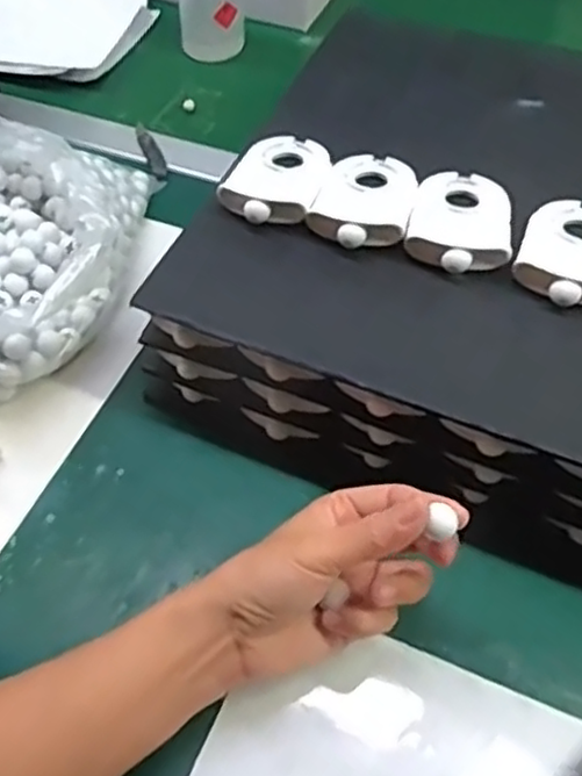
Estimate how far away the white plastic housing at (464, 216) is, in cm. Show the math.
Edges: (407, 223), (511, 223)
Physical size ≈ 6.3 cm
Size in pixels = 511 − 407 = 104 px
Focal length ≈ 770 px
Distance from the camera = focal length × physical size / size in pixels = 770 × 6.3 / 104 = 46.6 cm
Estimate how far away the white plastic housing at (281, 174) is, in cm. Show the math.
Edges: (296, 137), (249, 222)
Physical size ≈ 6.3 cm
Size in pixels = √((296 − 249)² + (222 − 137)²) = 97 px
Distance from the camera = focal length × physical size / size in pixels = 770 × 6.3 / 97 = 50.0 cm
